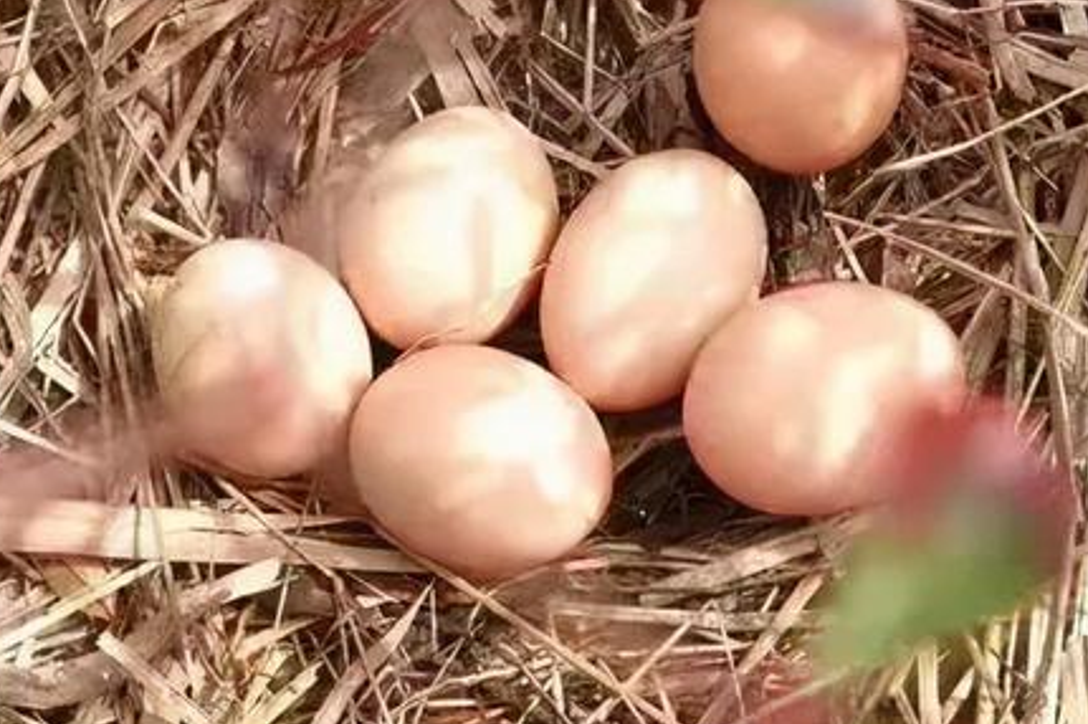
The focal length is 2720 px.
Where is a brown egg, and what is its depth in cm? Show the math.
Position in the image: (816, 393)
Edges: (699, 464), (939, 320)
Size in pixels = sqrt((939 - 699)^2 + (464 - 320)^2) = 280 px
Physical size: about 5.3 cm
Distance from the camera = focal length * physical size / size in pixels = 2720 * 5.3 / 280 = 51.5 cm
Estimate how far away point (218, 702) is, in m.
0.53
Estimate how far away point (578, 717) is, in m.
0.53
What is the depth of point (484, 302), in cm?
54.5
